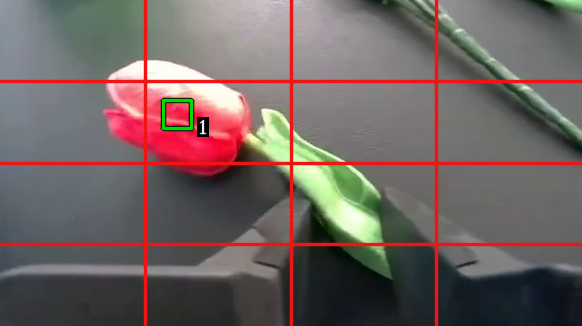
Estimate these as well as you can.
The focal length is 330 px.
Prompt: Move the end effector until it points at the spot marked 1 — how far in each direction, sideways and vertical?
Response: 5.3 cm left / 3.1 cm up

